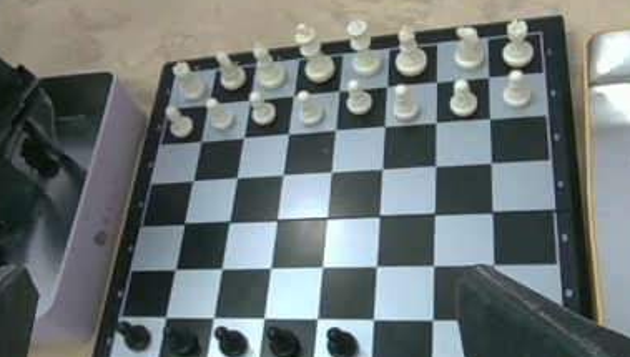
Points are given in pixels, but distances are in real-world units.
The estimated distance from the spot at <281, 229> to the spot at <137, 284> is 9.8 cm.
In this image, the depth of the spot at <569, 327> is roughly 10.7 cm.
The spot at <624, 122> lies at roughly 43.4 cm from the camera.
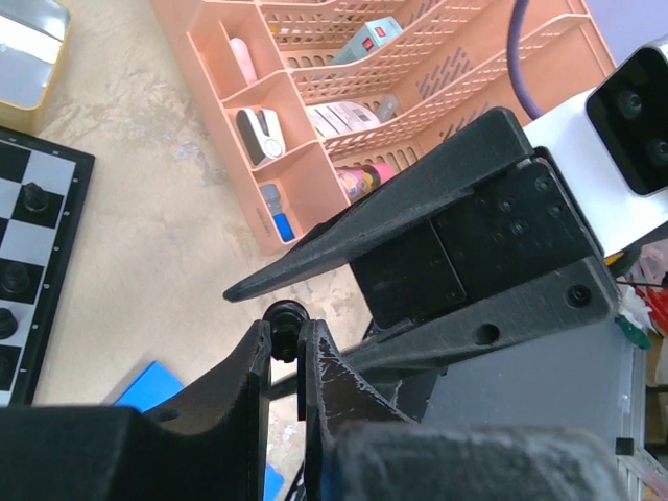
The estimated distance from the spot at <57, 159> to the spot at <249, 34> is 23.4 cm.
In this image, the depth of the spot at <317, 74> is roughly 50.1 cm.
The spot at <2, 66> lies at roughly 37.9 cm from the camera.
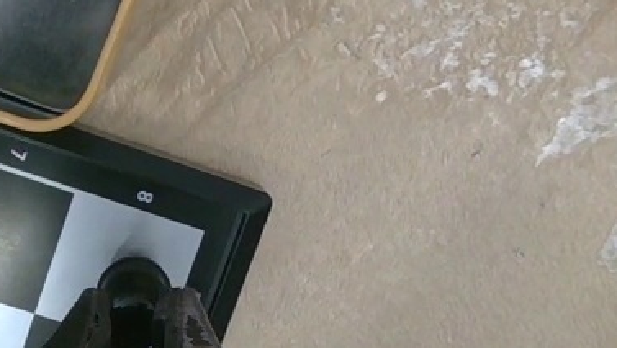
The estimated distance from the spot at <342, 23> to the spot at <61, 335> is 11.5 cm.
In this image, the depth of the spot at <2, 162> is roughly 15.6 cm.
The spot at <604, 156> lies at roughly 21.3 cm from the camera.
